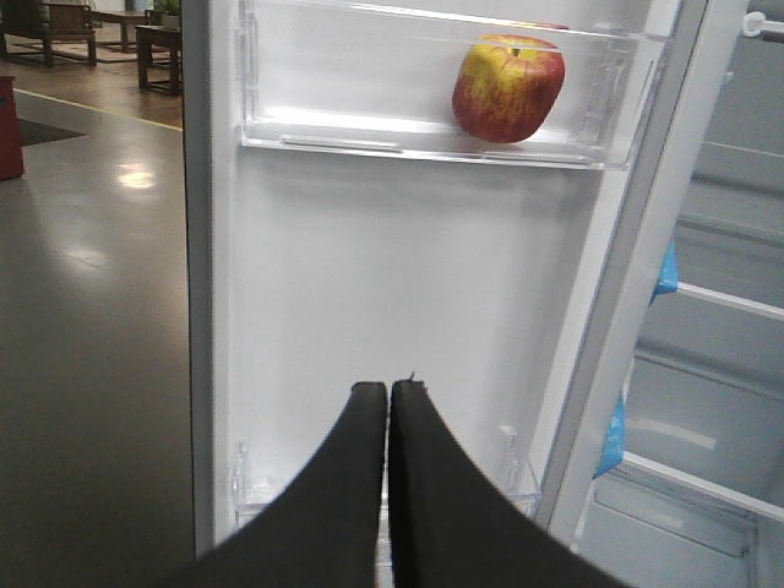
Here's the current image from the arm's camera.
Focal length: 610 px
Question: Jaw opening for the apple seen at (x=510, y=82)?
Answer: 6.8 cm

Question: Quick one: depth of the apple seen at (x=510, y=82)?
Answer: 39.6 cm

